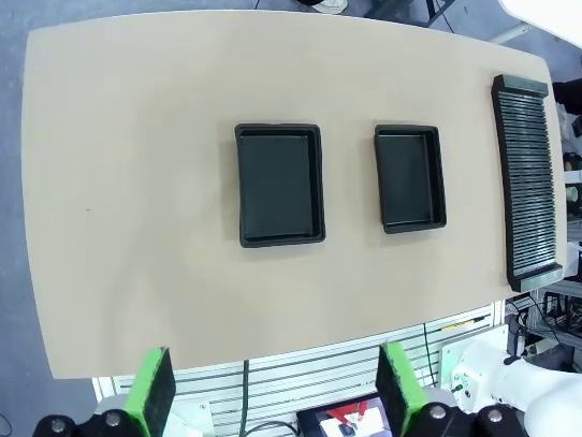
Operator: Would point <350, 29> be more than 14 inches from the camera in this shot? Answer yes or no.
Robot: yes
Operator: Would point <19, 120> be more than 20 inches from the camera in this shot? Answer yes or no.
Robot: yes
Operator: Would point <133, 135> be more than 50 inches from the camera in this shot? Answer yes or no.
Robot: no
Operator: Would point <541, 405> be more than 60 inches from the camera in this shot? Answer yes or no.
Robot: no
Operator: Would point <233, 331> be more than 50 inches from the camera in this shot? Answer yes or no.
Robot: no
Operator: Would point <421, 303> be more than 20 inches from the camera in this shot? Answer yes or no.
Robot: yes
